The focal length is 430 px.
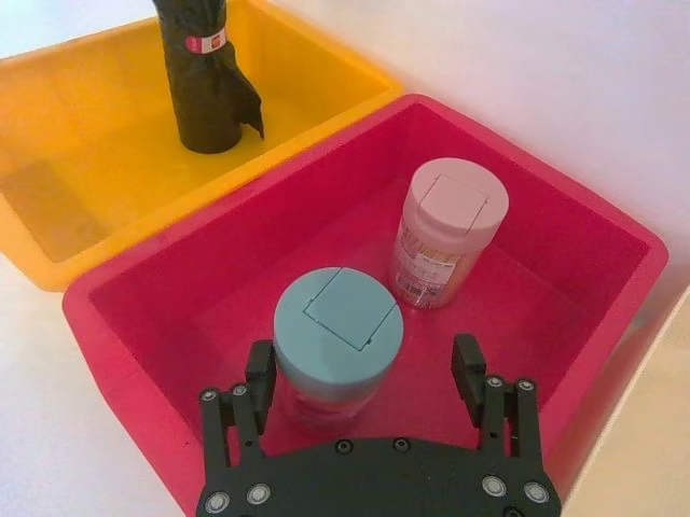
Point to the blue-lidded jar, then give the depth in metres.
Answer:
[336,335], 0.150 metres

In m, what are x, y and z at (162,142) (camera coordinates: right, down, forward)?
(-0.141, -0.088, 0.321)

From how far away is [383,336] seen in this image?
15.3cm

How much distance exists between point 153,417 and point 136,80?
265 mm

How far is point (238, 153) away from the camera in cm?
32.3

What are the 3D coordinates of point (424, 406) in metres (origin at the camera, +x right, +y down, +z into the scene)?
(0.041, 0.079, 0.226)

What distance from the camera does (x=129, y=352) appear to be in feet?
0.523

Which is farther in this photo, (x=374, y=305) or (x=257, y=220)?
(x=257, y=220)

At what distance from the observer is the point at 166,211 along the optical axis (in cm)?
19.9

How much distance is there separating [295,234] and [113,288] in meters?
0.110

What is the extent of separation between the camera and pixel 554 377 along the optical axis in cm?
23.7

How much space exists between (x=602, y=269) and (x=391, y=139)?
0.489 ft

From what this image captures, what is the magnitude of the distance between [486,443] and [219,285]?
0.531ft

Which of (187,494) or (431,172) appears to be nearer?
(187,494)

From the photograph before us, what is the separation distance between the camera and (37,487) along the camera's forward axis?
0.192 metres

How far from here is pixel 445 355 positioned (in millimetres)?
242

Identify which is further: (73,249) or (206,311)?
(73,249)

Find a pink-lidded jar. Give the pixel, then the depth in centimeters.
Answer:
(447,231), 19.9 centimeters

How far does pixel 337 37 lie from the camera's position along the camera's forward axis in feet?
1.084
